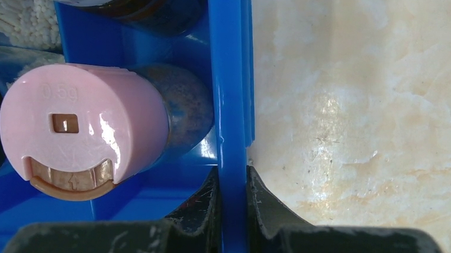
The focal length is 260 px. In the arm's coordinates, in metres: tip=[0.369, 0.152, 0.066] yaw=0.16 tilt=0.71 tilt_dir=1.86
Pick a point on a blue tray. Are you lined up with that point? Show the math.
Blue tray: at (168, 177)
Spot straight below the gripper: (244, 152)
Error right in the image ~ -0.059 m
Error up in the image ~ -0.022 m
Image right, in the arm's axes = (cos(yaw), sin(yaw)) = (cos(0.16), sin(0.16)) = (0.987, 0.159)
Image up, in the arm's axes = (-sin(yaw), cos(yaw)) = (-0.159, 0.987)
Move = error right * image right + error up * image up = -0.059 * (0.987, 0.159) + (-0.022) * (-0.159, 0.987) = (-0.055, -0.031) m
New position = tip + move = (0.369, 0.152) + (-0.055, -0.031) = (0.314, 0.121) m
Length of the move = sqrt((-0.055)**2 + (-0.031)**2) = 0.063 m
Lined up (within 0.02 m)? 0.063 >= 0.02, so no
